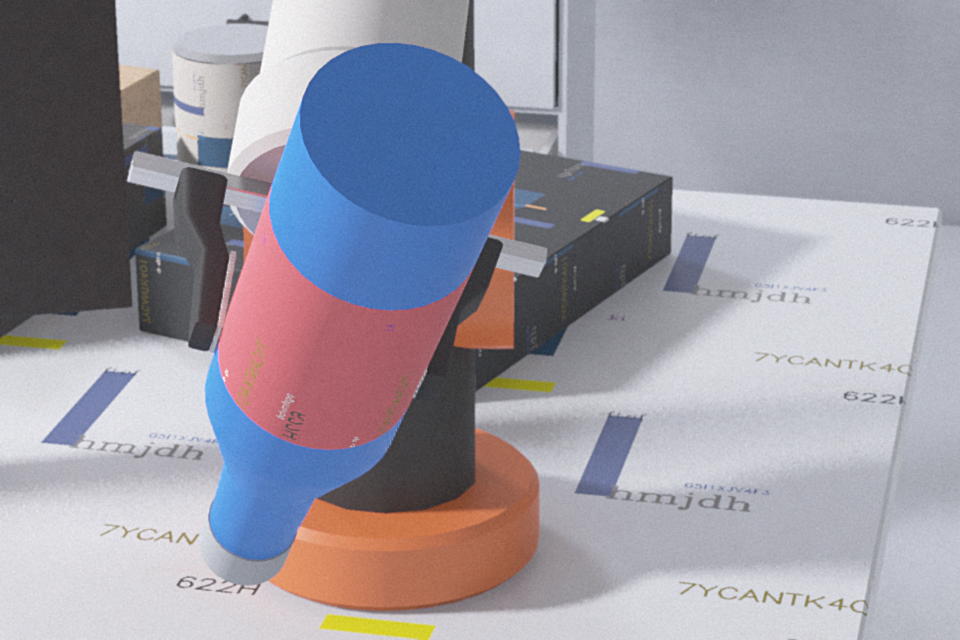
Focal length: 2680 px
Operator: Report the depth value at the point at (x=540, y=337). Report lengths in m.
Robot: approx. 1.43 meters
Operator: What is the depth value of the bottle @ (x=348, y=287) in m?
Robot: approx. 0.71 meters
Operator: checking depth order, the point at (x=9, y=0) or the point at (x=632, y=101) nearer the camera?
Robot: the point at (x=9, y=0)
Operator: Compute the depth of the point at (x=469, y=349) in camera coordinates. Report lengths in m.
Robot: approx. 1.17 meters
Operator: Which sits in front relative to the camera, the point at (x=868, y=93) or the point at (x=119, y=165)?
Robot: the point at (x=119, y=165)
